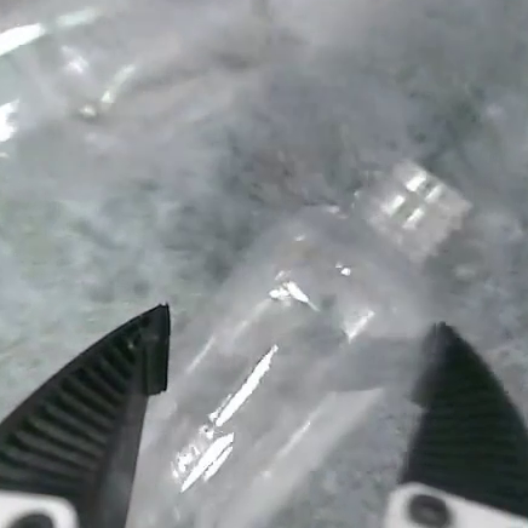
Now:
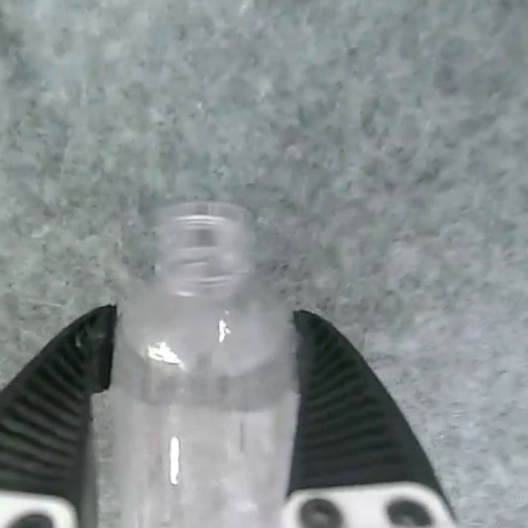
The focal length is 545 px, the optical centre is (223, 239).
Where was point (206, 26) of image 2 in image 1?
out of view
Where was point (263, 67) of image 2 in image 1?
out of view
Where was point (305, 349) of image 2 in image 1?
on the gripper
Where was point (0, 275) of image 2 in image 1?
hidden
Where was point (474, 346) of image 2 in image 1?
out of view
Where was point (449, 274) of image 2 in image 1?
out of view
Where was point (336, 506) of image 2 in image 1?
on the gripper
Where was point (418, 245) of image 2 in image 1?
out of view
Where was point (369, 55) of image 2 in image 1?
out of view
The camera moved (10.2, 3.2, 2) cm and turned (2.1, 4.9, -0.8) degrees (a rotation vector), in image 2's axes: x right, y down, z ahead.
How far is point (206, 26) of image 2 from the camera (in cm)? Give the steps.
In image 1: out of view, so can't triangulate
Depth by eye ≈ 11.5 cm
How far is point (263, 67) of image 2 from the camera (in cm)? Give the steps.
In image 1: out of view, so can't triangulate
Depth by eye ≈ 11.9 cm
